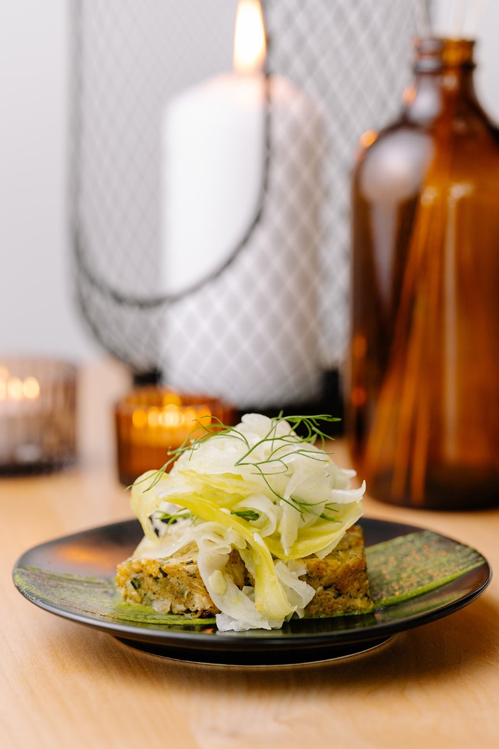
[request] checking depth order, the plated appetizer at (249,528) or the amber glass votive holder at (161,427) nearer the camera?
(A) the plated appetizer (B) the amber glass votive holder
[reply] (A)
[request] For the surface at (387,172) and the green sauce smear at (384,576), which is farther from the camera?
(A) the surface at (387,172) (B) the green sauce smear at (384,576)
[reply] (A)
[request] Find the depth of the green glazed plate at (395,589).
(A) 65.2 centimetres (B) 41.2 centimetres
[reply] (A)
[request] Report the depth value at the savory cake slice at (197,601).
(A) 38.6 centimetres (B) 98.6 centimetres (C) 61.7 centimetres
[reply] (C)
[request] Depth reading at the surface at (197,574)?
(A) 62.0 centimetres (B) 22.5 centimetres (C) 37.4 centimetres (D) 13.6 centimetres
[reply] (A)
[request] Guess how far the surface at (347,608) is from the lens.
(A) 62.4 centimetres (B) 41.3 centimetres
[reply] (A)
